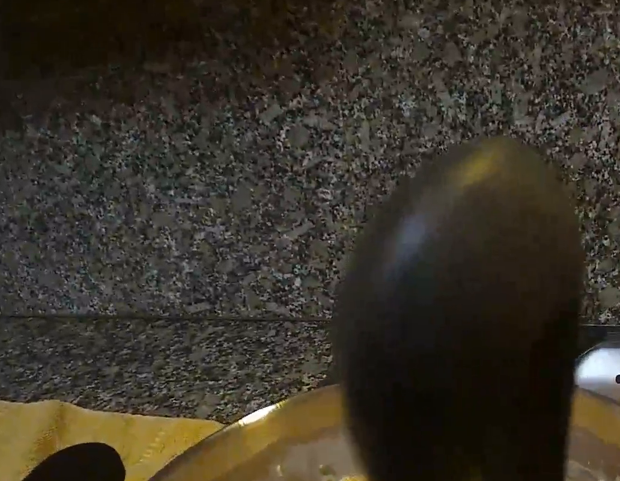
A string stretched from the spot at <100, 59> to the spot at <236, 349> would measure 13 inches.
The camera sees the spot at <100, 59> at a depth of 26 inches.
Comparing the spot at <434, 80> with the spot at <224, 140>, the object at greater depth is the spot at <224, 140>.
